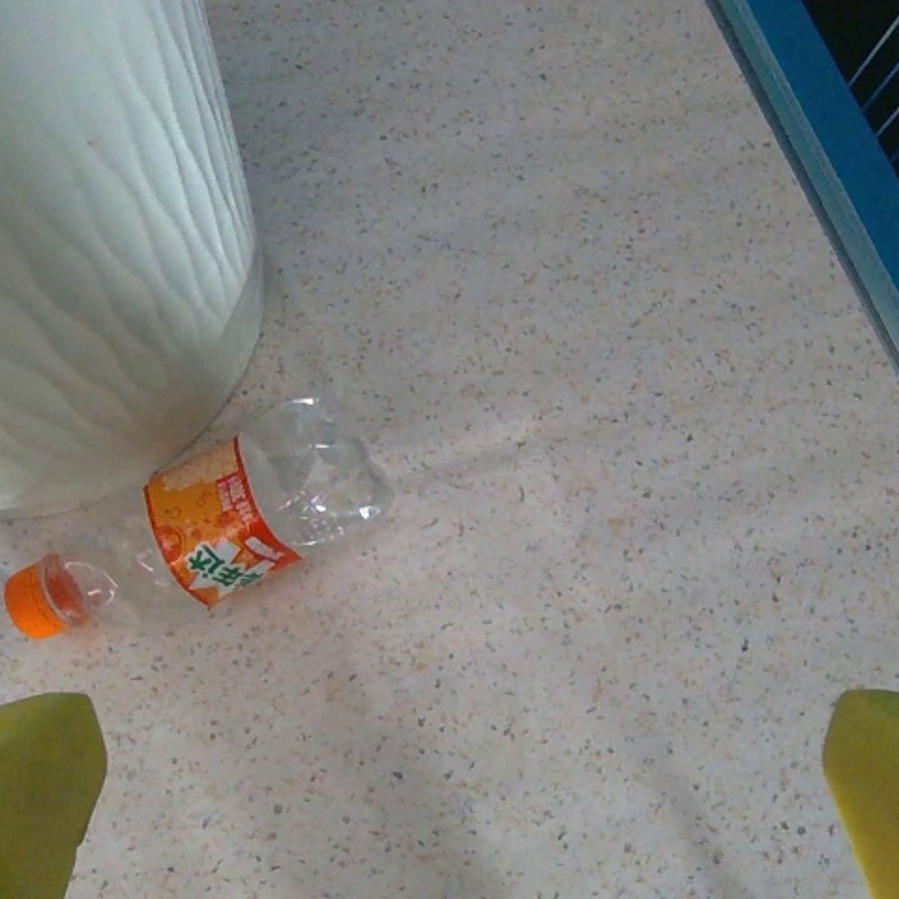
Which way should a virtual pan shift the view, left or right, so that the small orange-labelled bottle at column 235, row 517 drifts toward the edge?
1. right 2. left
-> 1
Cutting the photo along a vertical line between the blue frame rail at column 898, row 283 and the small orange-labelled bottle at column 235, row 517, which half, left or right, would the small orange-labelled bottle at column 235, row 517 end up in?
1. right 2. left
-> 2
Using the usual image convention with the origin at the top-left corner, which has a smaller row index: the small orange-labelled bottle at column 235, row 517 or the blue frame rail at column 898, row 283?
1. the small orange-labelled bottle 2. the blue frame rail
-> 2
